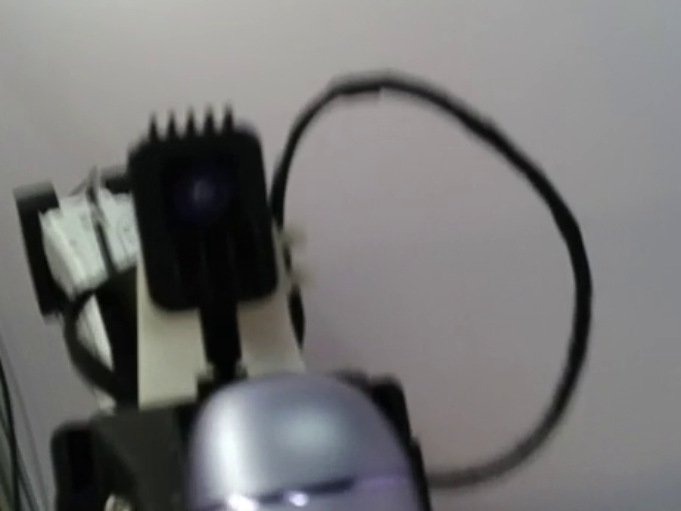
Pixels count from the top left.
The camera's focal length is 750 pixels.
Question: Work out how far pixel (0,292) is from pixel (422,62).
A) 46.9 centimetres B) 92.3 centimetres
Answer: A)

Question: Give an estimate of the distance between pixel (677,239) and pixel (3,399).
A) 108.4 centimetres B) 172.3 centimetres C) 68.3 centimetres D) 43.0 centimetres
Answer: C)

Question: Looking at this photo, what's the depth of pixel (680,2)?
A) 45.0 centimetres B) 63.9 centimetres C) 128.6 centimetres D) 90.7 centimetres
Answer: B)

